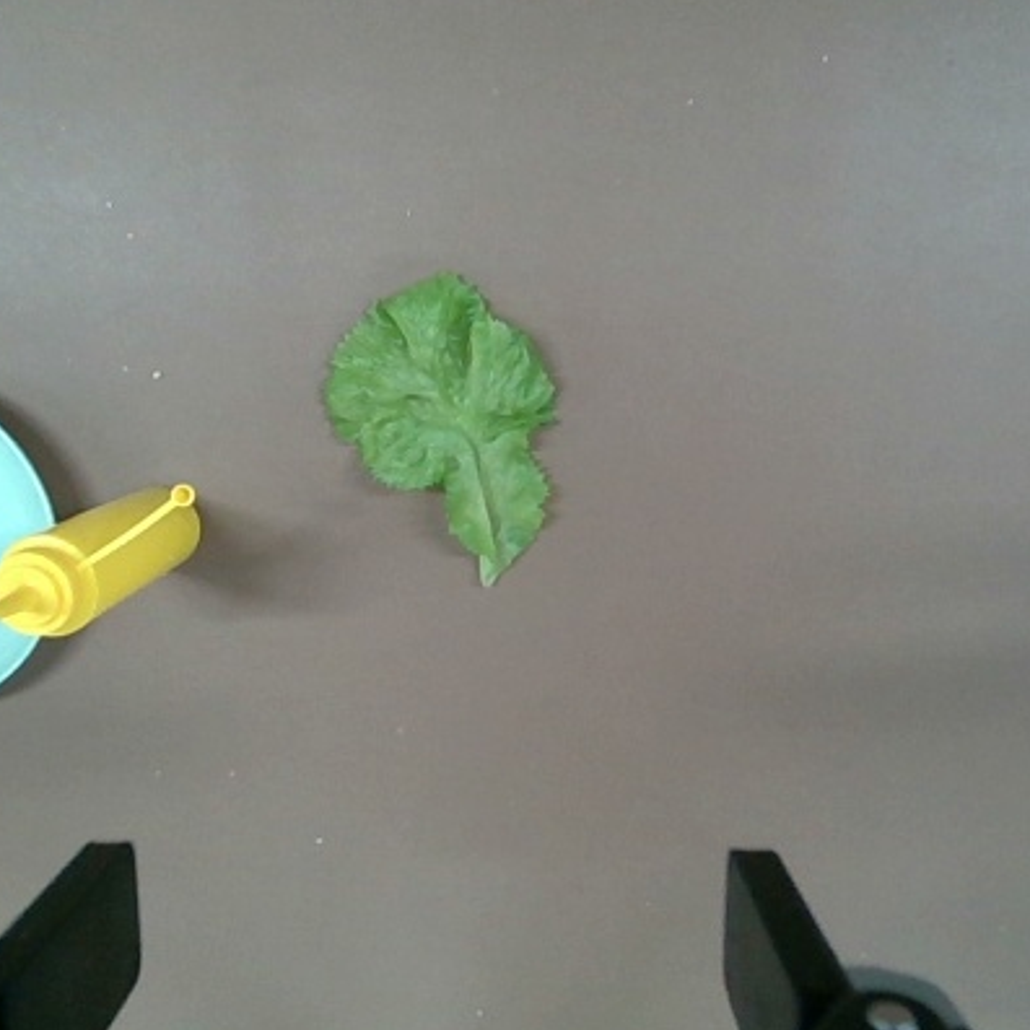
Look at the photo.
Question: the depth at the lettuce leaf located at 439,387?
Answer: About 0.548 metres

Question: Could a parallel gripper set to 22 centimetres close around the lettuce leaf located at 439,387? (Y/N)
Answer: Y

